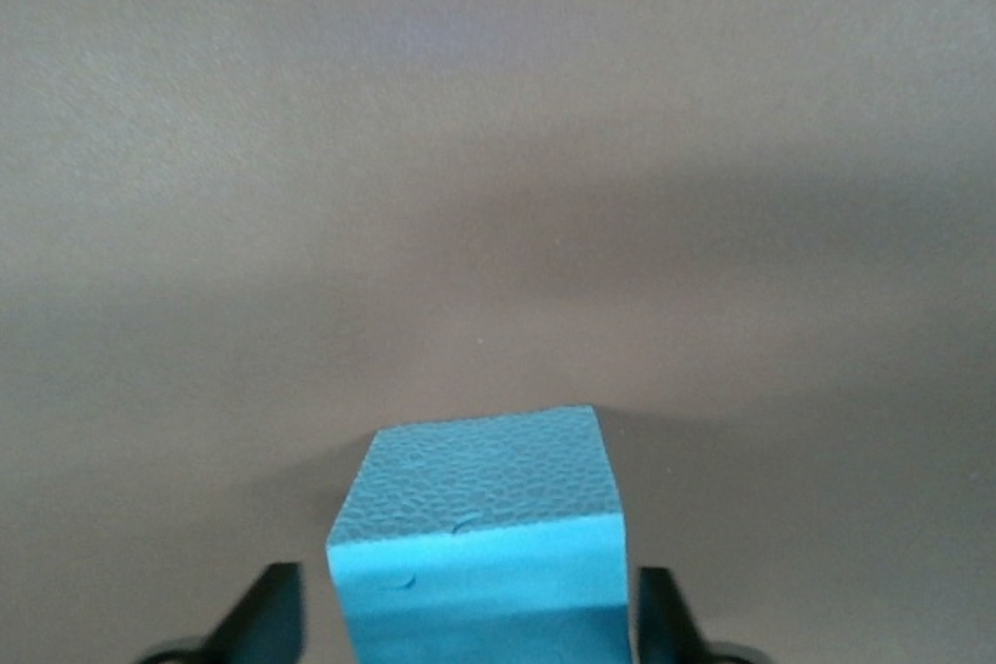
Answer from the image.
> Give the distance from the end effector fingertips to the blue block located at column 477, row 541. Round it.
About 0.04 metres.
